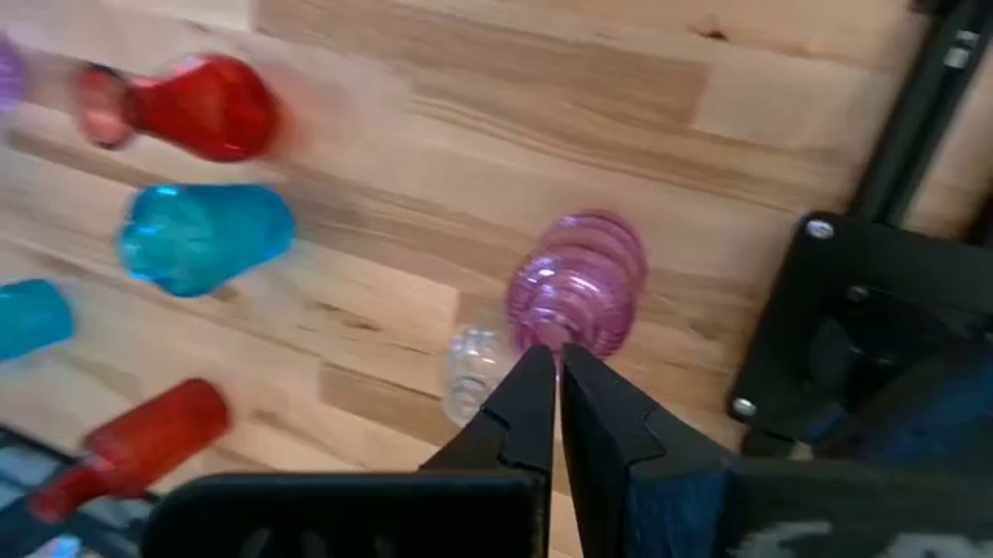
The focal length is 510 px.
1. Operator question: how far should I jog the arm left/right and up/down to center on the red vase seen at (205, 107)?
left: 19.4 centimetres; up: 4.7 centimetres
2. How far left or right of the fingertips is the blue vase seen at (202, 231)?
left: 19.2 centimetres
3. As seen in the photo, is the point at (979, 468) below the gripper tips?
yes
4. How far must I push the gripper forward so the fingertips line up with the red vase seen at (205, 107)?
22.3 centimetres
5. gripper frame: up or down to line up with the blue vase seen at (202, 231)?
down
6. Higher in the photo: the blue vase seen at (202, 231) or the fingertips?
the blue vase seen at (202, 231)
